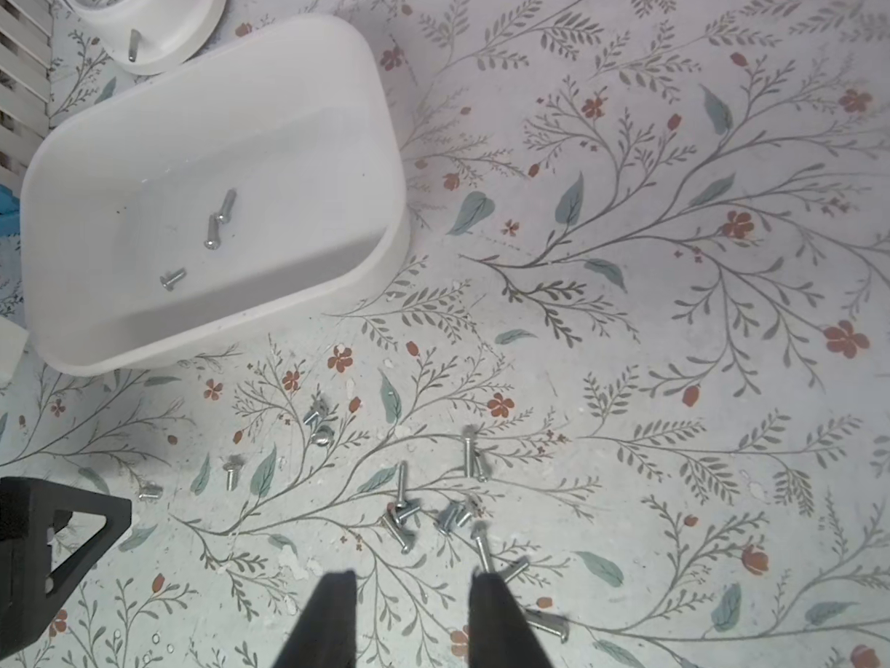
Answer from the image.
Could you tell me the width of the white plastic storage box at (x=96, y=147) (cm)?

17.1 cm

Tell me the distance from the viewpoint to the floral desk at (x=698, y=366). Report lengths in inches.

10.6 in

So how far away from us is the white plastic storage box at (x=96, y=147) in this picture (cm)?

33.2 cm

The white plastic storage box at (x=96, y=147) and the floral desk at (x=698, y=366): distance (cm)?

40.0 cm

